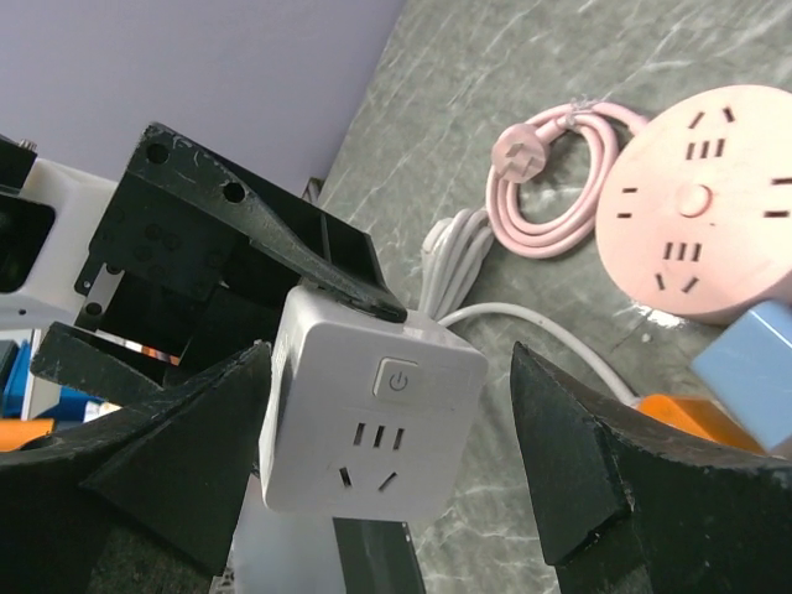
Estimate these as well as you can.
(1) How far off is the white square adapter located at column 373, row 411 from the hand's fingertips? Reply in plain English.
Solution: From the end effector fingertips to the white square adapter located at column 373, row 411 it is 0.7 inches.
